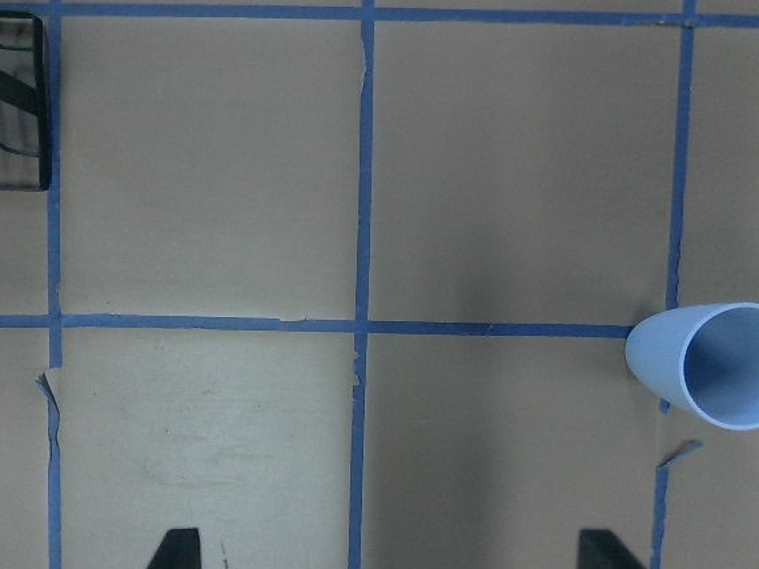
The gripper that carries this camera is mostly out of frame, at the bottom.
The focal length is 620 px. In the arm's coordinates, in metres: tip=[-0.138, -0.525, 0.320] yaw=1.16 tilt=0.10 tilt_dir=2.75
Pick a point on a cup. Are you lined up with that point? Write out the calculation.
Cup: at (713, 369)
Going straight down, the gripper lands at: (357, 389)
Offset right in the image ~ 0.268 m
Offset up in the image ~ 0.012 m
Image right, in the arm's axes = (cos(yaw), sin(yaw)) = (cos(1.16), sin(1.16)) = (0.399, 0.917)
Image up, in the arm's axes = (-sin(yaw), cos(yaw)) = (-0.917, 0.399)
Move = offset right * image right + offset up * image up = 0.268 * (0.399, 0.917) + 0.012 * (-0.917, 0.399) = (0.096, 0.251) m
Target = tip + move = (-0.138, -0.525) + (0.096, 0.251) = (-0.042, -0.274) m
Distance to move = sqrt(0.096**2 + 0.251**2) = 0.269 m
Lined up (within 0.02 m)? 0.269 >= 0.02, so no
